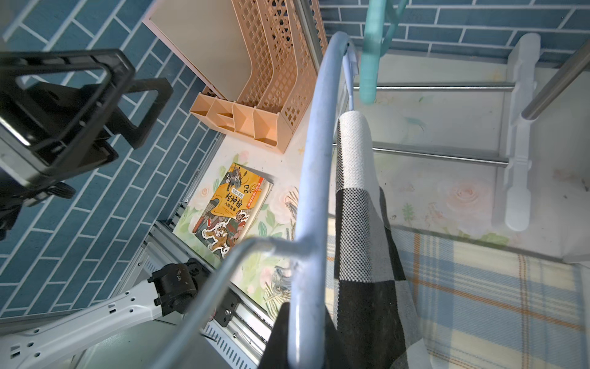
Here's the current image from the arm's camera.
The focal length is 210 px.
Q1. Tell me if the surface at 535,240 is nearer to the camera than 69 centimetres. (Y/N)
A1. Y

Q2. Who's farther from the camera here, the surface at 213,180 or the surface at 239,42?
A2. the surface at 213,180

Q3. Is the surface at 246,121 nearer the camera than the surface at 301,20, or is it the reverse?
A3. the surface at 301,20

